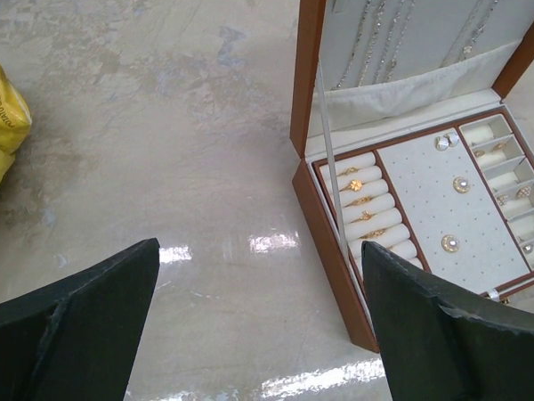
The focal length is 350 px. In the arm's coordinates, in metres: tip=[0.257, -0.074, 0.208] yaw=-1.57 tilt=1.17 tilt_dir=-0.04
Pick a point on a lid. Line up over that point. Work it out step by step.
Lid: at (403, 42)
Going straight down, the gripper lands at: (248, 281)
Error right in the image ≈ 0.109 m
Error up in the image ≈ 0.166 m
Image right, in the arm's axes = (cos(yaw), sin(yaw)) = (cos(-1.57), sin(-1.57)) = (0.001, -1.000)
Image up, in the arm's axes = (-sin(yaw), cos(yaw)) = (1.000, 0.001)
Move = error right × image right + error up × image up = 0.109 × (0.001, -1.000) + 0.166 × (1.000, 0.001) = (0.166, -0.109) m
Target = tip + move = (0.257, -0.074) + (0.166, -0.109) = (0.423, -0.183) m
Distance to move = √(0.166² + (-0.109)²) = 0.199 m
Already lined up (within 0.02 m)? 0.199 ≥ 0.02, so no
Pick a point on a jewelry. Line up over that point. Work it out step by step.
Jewelry: at (451, 244)
Going straight down, the gripper lands at: (248, 281)
Error right in the image ≈ 0.174 m
Error up in the image ≈ 0.028 m
Image right, in the arm's axes = (cos(yaw), sin(yaw)) = (cos(-1.57), sin(-1.57)) = (0.001, -1.000)
Image up, in the arm's axes = (-sin(yaw), cos(yaw)) = (1.000, 0.001)
Move = error right × image right + error up × image up = 0.174 × (0.001, -1.000) + 0.028 × (1.000, 0.001) = (0.028, -0.174) m
Target = tip + move = (0.257, -0.074) + (0.028, -0.174) = (0.285, -0.248) m
Distance to move = √(0.028² + (-0.174)²) = 0.176 m
Already lined up (within 0.02 m)? 0.176 ≥ 0.02, so no
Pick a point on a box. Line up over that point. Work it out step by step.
Box: at (406, 129)
Going straight down, the gripper lands at: (248, 281)
Error right in the image ≈ 0.144 m
Error up in the image ≈ 0.136 m
Image right, in the arm's axes = (cos(yaw), sin(yaw)) = (cos(-1.57), sin(-1.57)) = (0.001, -1.000)
Image up, in the arm's axes = (-sin(yaw), cos(yaw)) = (1.000, 0.001)
Move = error right × image right + error up × image up = 0.144 × (0.001, -1.000) + 0.136 × (1.000, 0.001) = (0.136, -0.144) m
Target = tip + move = (0.257, -0.074) + (0.136, -0.144) = (0.393, -0.218) m
Distance to move = √(0.136² + (-0.144)²) = 0.198 m
Already lined up (within 0.02 m)? 0.198 ≥ 0.02, so no
